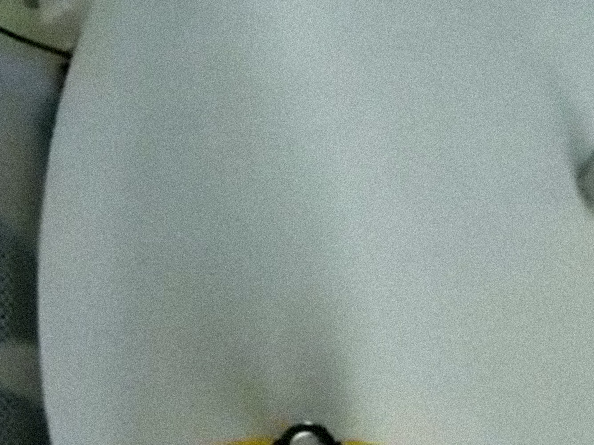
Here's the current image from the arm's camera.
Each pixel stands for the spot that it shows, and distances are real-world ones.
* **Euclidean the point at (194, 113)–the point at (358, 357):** 118 millimetres
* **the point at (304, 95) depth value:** 158 millimetres
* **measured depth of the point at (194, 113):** 155 millimetres
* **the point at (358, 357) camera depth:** 120 millimetres
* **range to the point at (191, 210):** 138 millimetres
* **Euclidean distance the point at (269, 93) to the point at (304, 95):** 15 millimetres
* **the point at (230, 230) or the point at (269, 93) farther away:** the point at (269, 93)
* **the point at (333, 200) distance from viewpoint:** 140 millimetres
